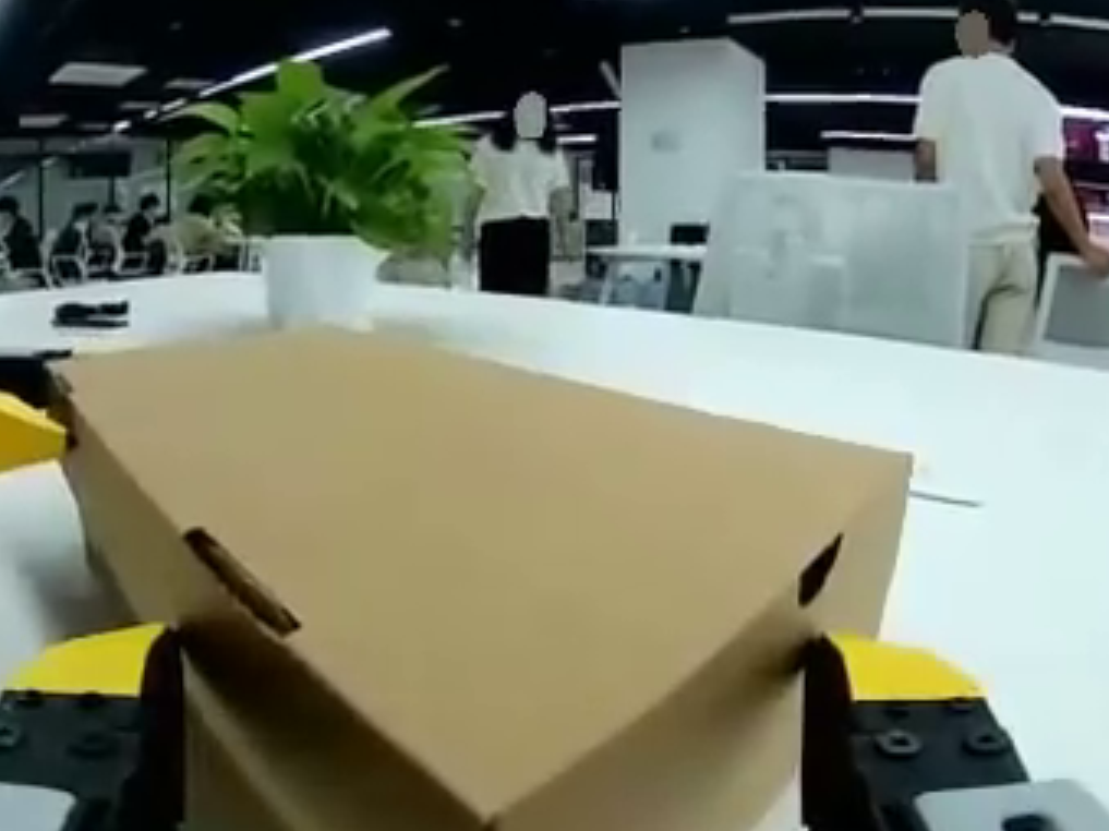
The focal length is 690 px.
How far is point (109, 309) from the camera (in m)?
1.016
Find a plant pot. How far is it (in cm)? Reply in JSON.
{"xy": [322, 273], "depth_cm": 77.1}
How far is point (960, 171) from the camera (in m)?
1.634
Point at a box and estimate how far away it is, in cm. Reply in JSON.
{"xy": [495, 606], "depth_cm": 9.7}
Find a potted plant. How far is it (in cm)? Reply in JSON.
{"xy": [335, 175], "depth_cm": 73.8}
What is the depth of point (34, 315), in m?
1.001
